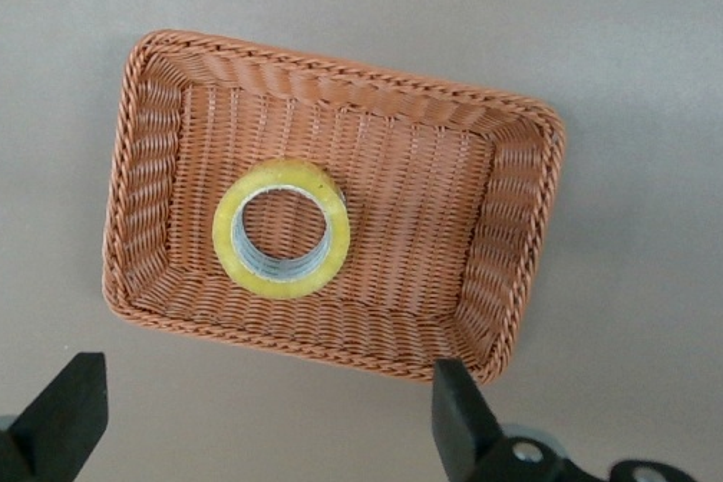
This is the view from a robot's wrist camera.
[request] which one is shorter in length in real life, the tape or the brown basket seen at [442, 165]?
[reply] the tape
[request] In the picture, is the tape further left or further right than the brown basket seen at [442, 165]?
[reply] left
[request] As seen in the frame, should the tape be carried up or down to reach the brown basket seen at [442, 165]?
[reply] up
